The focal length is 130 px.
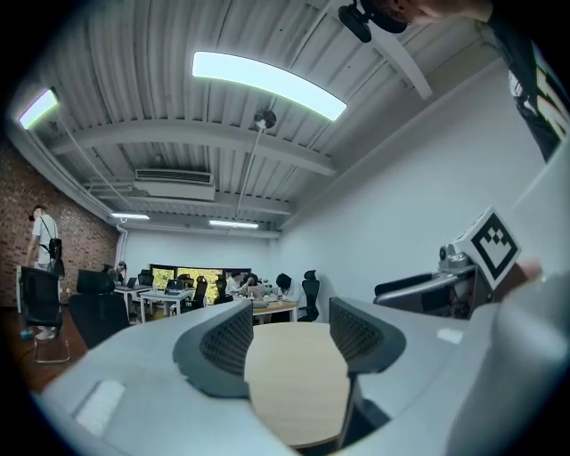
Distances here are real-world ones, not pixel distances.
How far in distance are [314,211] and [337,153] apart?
1.17 m

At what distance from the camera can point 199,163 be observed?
188.4 centimetres

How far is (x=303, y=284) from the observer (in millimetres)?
2456

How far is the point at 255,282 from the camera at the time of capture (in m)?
2.52

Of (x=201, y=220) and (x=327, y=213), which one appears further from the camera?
(x=201, y=220)

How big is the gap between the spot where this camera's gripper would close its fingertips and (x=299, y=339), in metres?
0.88

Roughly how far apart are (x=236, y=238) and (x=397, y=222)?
433.7cm

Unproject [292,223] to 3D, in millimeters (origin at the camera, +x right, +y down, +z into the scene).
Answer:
(70, -254, 3552)

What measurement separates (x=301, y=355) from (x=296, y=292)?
139.6cm

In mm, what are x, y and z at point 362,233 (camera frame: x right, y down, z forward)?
(972, 14, 1674)

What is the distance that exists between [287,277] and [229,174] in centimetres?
210.4

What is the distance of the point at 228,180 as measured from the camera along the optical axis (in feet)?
7.93

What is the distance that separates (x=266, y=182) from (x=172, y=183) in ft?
5.70

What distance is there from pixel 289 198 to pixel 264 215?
125.6 centimetres

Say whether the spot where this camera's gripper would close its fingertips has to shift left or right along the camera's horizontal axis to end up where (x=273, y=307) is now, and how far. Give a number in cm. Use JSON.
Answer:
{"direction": "left", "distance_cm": 20.7}

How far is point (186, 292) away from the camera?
7.390 ft

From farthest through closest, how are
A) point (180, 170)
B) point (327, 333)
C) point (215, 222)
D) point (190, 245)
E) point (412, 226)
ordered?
1. point (190, 245)
2. point (215, 222)
3. point (180, 170)
4. point (412, 226)
5. point (327, 333)

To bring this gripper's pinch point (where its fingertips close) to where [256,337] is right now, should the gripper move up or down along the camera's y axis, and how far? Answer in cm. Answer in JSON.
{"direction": "down", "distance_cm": 65.4}

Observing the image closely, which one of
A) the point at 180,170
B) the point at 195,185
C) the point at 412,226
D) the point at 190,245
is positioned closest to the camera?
the point at 412,226

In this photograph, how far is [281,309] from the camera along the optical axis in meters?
1.56

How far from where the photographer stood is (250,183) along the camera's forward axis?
2588 millimetres

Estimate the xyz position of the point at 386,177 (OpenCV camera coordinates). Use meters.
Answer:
(1.173, -0.668, 1.363)

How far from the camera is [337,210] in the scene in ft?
6.96

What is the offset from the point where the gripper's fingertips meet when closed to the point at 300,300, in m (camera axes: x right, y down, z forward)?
(0.155, 0.992, 1.835)

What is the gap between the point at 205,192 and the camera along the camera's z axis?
218.8 cm

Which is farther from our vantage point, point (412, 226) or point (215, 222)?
point (215, 222)

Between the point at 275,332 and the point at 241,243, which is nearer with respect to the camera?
the point at 275,332
